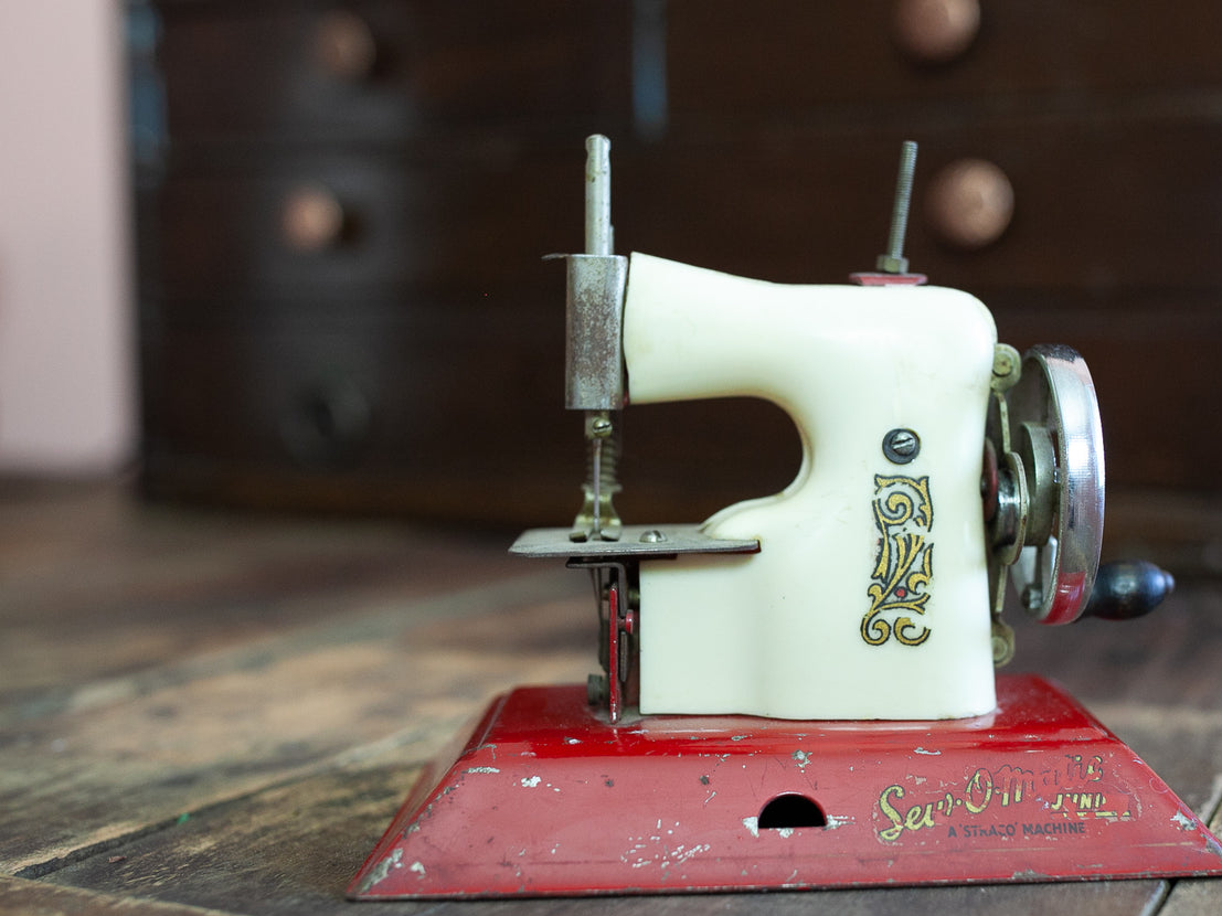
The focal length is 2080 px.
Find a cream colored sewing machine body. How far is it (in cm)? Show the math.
Location: (846, 509)
Edge pixels: (805, 286), (846, 716)
Size in the image = √((846 - 805)² + (716 - 286)²) = 432 px
True size ≈ 9.0 cm
Distance = focal length × true size / size in the image = 2080 × 9.0 / 432 = 43.3 cm
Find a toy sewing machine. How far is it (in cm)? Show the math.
Location: (809, 616)
Edge pixels: (394, 897), (1064, 348)
Size in the image = √((1064 - 394)² + (897 - 348)²) = 866 px
True size ≈ 18.0 cm
Distance = focal length × true size / size in the image = 2080 × 18.0 / 866 = 43.2 cm
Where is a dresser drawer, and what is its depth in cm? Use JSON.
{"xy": [1051, 229], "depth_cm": 77.3}
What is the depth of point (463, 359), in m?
0.902
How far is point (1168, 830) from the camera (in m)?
0.413
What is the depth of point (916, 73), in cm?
79.0
